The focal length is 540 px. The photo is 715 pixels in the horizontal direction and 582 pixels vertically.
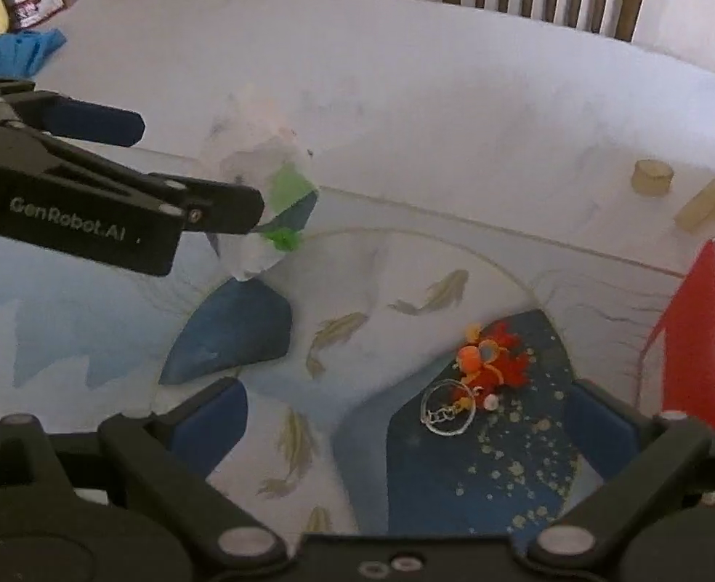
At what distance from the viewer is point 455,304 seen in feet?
1.088

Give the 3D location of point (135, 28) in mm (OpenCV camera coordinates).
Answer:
(-301, -338, 611)

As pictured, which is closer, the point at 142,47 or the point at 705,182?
the point at 705,182

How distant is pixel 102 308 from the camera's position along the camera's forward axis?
14.17 inches

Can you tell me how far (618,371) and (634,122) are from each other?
0.244 m

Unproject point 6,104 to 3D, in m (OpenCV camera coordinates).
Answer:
(-0.144, -0.071, 0.175)

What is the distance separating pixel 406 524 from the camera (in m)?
0.260

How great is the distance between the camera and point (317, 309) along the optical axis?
13.43 inches

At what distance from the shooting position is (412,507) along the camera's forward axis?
10.42 inches

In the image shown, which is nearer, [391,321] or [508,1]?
[391,321]

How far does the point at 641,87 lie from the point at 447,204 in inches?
9.78

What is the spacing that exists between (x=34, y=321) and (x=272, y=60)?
339 millimetres

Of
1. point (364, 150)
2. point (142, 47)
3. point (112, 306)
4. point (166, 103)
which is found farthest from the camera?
point (142, 47)

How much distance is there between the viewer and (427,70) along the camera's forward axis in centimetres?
47.5

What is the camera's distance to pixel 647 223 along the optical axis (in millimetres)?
349

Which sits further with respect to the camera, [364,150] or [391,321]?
[364,150]

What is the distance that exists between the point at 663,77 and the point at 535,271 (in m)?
0.291

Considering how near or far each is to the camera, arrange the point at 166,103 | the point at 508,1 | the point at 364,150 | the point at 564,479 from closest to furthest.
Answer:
1. the point at 564,479
2. the point at 364,150
3. the point at 166,103
4. the point at 508,1

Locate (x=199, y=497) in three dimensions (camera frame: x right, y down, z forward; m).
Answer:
(-0.022, 0.028, 0.067)

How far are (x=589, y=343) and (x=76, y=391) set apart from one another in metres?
0.330

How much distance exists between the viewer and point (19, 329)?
0.357 meters

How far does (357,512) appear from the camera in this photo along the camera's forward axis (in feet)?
0.874

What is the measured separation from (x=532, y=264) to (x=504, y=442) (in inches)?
4.89
